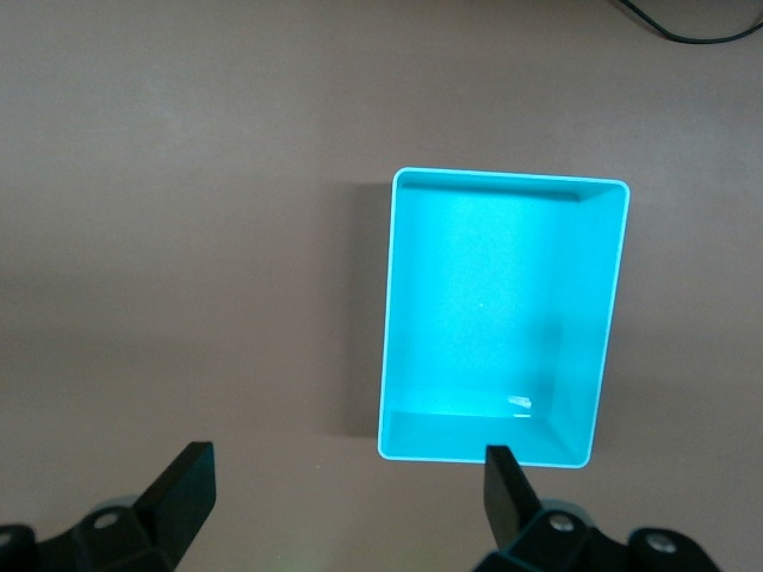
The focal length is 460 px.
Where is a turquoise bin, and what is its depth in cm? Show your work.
Pixel: (504, 259)
Edge pixels: (386, 312), (609, 325)
Size in the image = √((609 − 386)² + (325 − 312)²) = 223 px
Physical size ≈ 25.8 cm
Distance = focal length × physical size / size in the image = 460 × 25.8 / 223 = 53.2 cm
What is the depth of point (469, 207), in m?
0.568
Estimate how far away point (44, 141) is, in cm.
55.5
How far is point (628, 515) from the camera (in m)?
0.643
